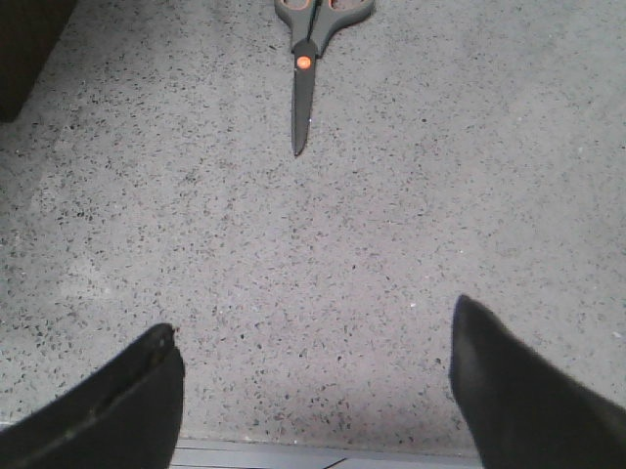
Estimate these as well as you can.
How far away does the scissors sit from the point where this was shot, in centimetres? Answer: 37.6 centimeters.
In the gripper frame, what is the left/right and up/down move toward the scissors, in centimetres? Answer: Left: 0.2 centimeters, up: 8.5 centimeters.
